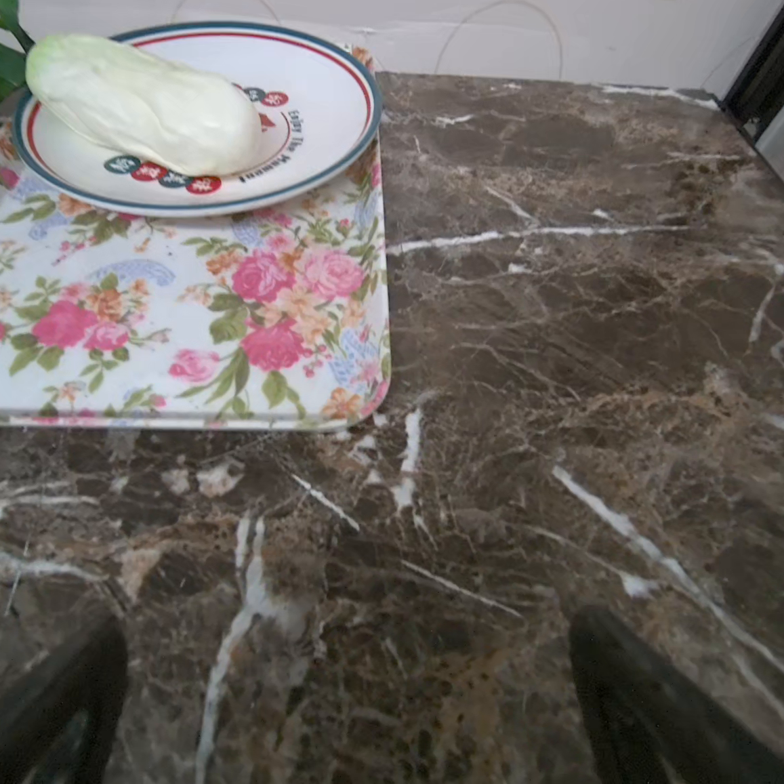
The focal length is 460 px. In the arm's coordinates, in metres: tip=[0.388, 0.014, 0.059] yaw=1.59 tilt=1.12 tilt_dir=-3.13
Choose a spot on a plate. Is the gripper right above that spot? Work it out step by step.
Plate: at (307, 85)
Going straight down, the gripper lands at: (345, 668)
Gap right in the image ≈ -0.030 m
Gap up in the image ≈ 0.304 m
Image right, in the arm's axes = (cos(yaw), sin(yaw)) = (cos(1.59), sin(1.59)) = (-0.019, 1.000)
Image up, in the arm's axes = (-sin(yaw), cos(yaw)) = (-1.000, -0.019)
Move = gap right × image right + gap up × image up = -0.030 × (-0.019, 1.000) + 0.304 × (-1.000, -0.019) = (-0.303, -0.036) m
Target = tip + move = (0.388, 0.014) + (-0.303, -0.036) = (0.085, -0.022) m
Distance to move = √((-0.303)² + (-0.036)²) = 0.305 m
Lined up (within 0.02 m)? 0.305 ≥ 0.02, so no
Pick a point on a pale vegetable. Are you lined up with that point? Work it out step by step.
Pale vegetable: at (149, 108)
Going straight down, the gripper lands at: (345, 668)
Gap right in the image ≈ -0.097 m
Gap up in the image ≈ 0.207 m
Image right, in the arm's axes = (cos(yaw), sin(yaw)) = (cos(1.59), sin(1.59)) = (-0.019, 1.000)
Image up, in the arm's axes = (-sin(yaw), cos(yaw)) = (-1.000, -0.019)
Move = gap right × image right + gap up × image up = -0.097 × (-0.019, 1.000) + 0.207 × (-1.000, -0.019) = (-0.205, -0.101) m
Target = tip + move = (0.388, 0.014) + (-0.205, -0.101) = (0.183, -0.087) m
Distance to move = √((-0.205)² + (-0.101)²) = 0.229 m
Lined up (within 0.02 m)? 0.229 ≥ 0.02, so no
